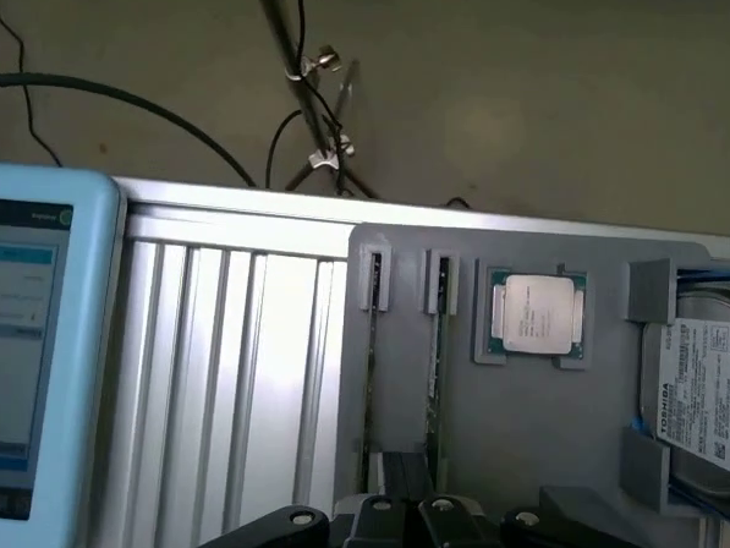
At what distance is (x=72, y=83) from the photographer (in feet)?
1.120

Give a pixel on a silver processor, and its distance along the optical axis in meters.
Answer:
(534, 314), 0.261 meters

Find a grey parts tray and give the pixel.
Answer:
[522, 437]

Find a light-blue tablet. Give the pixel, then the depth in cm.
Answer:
[21, 351], 24.7 cm

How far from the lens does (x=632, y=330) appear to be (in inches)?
10.73

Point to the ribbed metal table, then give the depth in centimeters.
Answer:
(230, 388), 27.9 centimeters

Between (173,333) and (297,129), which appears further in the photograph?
(297,129)

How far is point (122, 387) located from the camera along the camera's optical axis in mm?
278

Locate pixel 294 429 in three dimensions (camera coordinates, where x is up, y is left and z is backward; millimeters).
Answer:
(-91, 41, -277)

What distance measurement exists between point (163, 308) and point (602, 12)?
4.260 ft

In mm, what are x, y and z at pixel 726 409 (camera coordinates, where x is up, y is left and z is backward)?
(-57, -153, -201)

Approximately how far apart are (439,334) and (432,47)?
3.507ft

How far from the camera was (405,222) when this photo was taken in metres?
0.281

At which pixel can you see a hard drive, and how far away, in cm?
(712, 400), 20.9 cm

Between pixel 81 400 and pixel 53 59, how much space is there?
1228mm

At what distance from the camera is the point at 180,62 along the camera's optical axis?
1140 mm

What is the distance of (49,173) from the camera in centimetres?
25.1

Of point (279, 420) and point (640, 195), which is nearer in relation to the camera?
point (279, 420)

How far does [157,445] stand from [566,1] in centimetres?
131.8

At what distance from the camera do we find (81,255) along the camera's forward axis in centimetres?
24.8

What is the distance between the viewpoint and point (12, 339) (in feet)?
0.814

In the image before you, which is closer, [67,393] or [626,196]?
[67,393]
